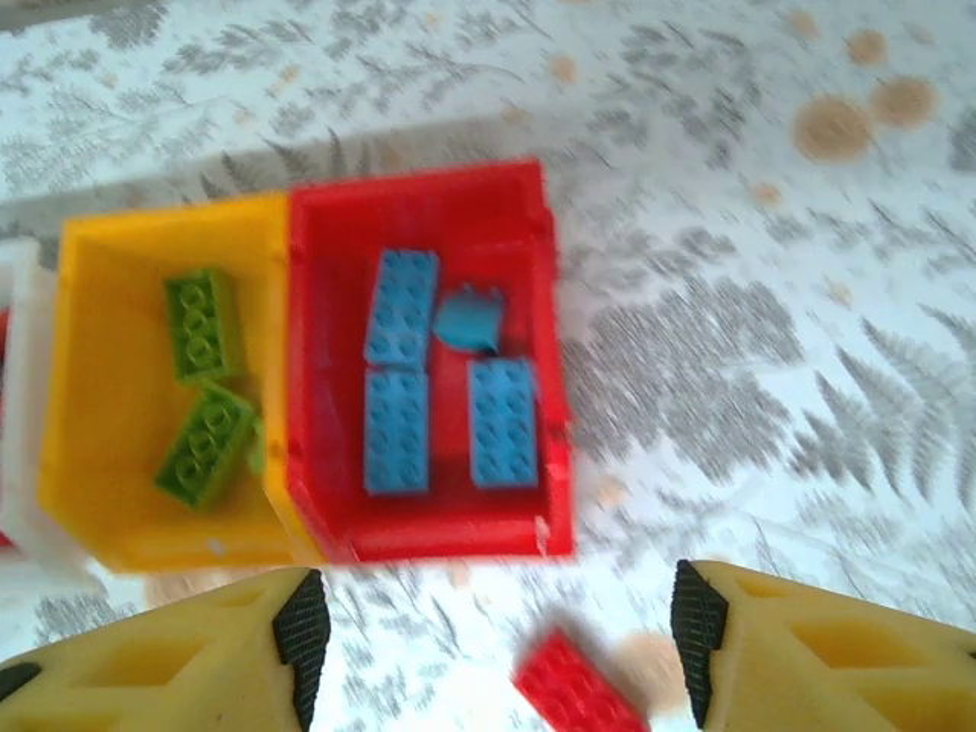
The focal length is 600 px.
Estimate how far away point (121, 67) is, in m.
0.406
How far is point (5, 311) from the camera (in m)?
0.337
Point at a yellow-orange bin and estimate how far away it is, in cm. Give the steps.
Pixel: (119, 407)
Endpoints: (150, 210), (184, 568)
Apparent size = √((184 - 150)² + (568 - 210)²) = 360 px
Actual size ≈ 18.0 cm
Distance from the camera = focal length × actual size / apparent size = 600 × 18.0 / 360 = 30.0 cm
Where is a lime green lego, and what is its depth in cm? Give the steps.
Pixel: (208, 351)
Endpoints: (171, 329), (237, 320)
Apparent size = √((237 - 171)² + (329 - 320)²) = 67 px
Actual size ≈ 3.8 cm
Distance from the camera = focal length × actual size / apparent size = 600 × 3.8 / 67 = 34.0 cm
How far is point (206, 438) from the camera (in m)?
0.325
